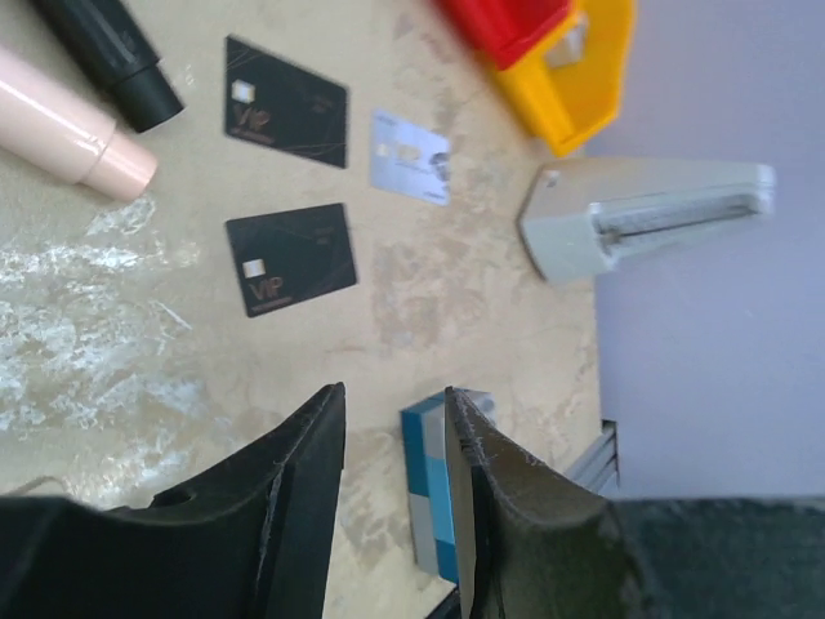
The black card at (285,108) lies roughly 21.2 cm from the fingertips.
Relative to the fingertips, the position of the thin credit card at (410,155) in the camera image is higher.
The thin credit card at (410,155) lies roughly 26.5 cm from the fingertips.
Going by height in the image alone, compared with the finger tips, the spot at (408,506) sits lower.
